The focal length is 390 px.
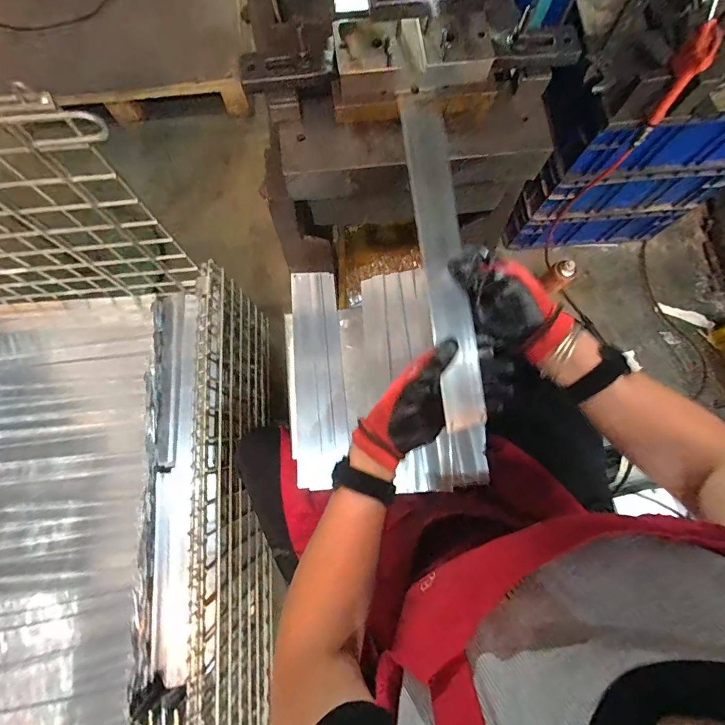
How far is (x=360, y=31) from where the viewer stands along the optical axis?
484 mm

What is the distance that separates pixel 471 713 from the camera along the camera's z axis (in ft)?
0.62

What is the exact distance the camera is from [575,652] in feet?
0.67

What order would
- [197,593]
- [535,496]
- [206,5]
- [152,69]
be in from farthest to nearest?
[152,69] > [206,5] > [197,593] > [535,496]

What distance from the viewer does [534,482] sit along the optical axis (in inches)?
19.25

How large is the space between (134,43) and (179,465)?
4.310 feet

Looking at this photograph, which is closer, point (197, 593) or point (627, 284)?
point (197, 593)

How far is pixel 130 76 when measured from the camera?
125.5 cm

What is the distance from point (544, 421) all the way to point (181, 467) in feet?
2.03

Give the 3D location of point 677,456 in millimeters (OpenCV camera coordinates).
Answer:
(289, 86, 362)

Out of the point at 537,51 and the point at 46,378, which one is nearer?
the point at 537,51

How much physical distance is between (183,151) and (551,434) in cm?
134.7

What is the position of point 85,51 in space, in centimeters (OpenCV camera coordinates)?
(-84.9, -95.4, 120.9)

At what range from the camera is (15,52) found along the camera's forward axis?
1.18m

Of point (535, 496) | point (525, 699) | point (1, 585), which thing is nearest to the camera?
point (525, 699)

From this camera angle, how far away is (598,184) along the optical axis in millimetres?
939

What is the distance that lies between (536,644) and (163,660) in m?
0.70

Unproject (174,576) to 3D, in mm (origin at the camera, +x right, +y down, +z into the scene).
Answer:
(-332, 378, 696)

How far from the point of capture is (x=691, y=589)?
213 millimetres

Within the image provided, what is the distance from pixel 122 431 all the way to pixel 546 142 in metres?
1.01

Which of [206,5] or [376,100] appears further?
[206,5]

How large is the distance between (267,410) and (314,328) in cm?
41.4

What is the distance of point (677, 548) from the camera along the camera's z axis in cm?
23.3
